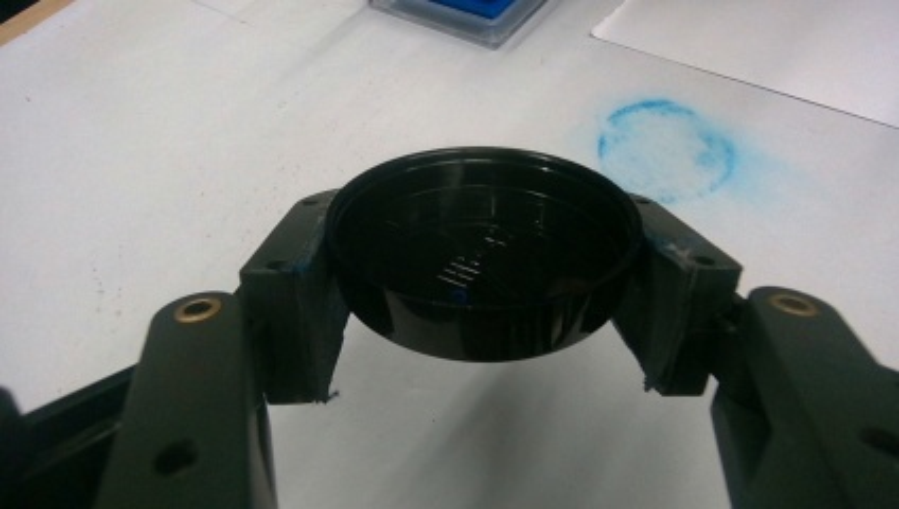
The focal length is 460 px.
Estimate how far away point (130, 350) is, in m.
0.159
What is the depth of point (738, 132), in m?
0.163
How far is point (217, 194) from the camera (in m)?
0.193
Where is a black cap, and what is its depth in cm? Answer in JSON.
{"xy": [484, 255], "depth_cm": 10.2}
